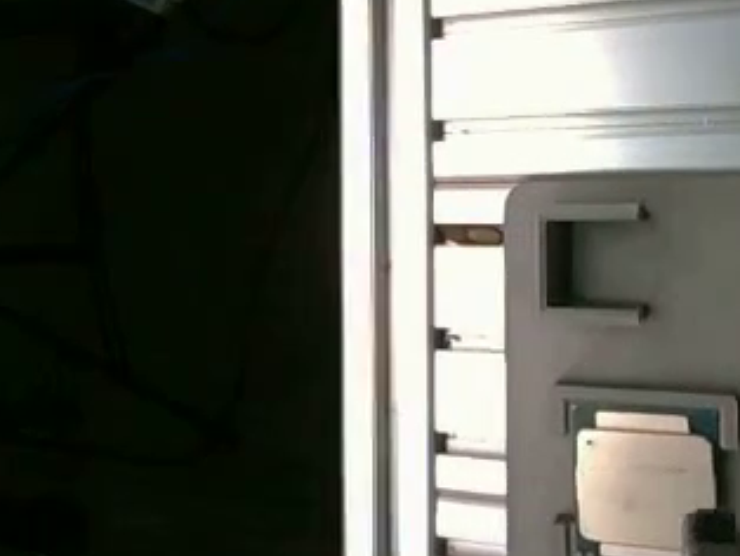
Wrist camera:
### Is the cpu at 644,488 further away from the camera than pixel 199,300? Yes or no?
no

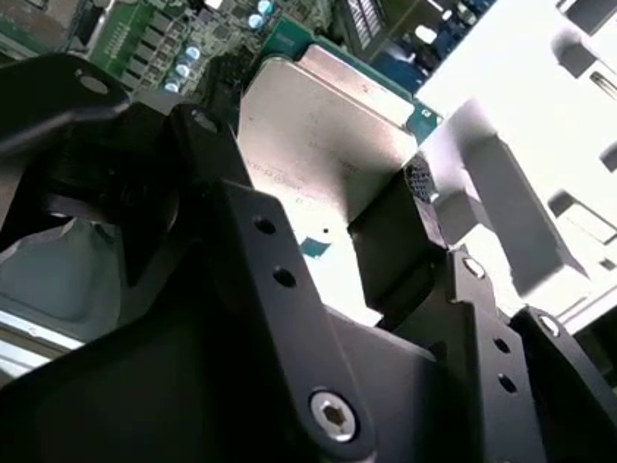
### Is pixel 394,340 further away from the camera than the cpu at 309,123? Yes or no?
no

